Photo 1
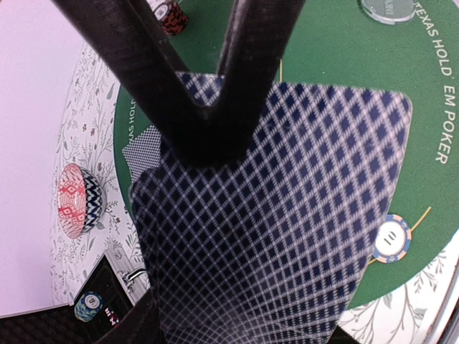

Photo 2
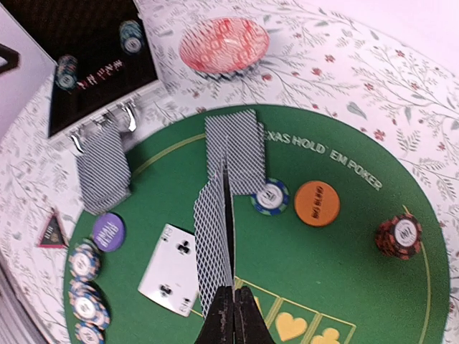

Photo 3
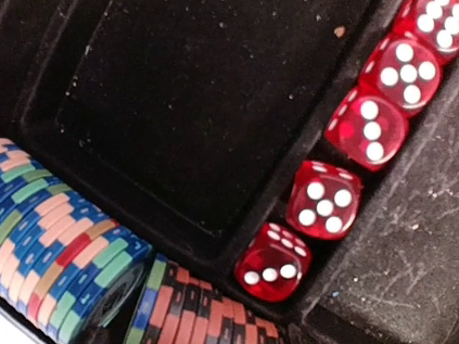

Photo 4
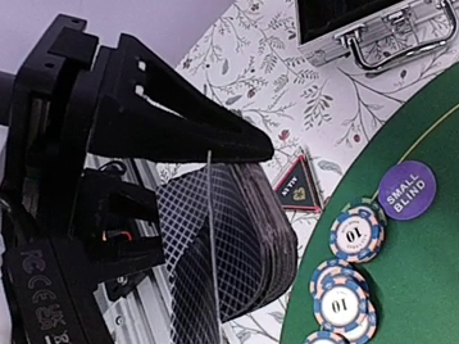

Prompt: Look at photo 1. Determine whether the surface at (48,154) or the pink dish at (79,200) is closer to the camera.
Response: The pink dish at (79,200).

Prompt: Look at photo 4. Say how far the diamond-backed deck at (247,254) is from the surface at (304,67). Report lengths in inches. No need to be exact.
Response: 13 inches.

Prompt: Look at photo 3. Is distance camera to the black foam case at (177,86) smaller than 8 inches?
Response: Yes.

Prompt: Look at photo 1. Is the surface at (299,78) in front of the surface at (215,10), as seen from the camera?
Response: Yes.

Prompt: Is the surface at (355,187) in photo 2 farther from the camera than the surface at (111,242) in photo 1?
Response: No.

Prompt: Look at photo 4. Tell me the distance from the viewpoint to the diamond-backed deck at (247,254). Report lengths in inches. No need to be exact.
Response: 6 inches.

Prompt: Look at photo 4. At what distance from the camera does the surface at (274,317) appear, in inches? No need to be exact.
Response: 14 inches.

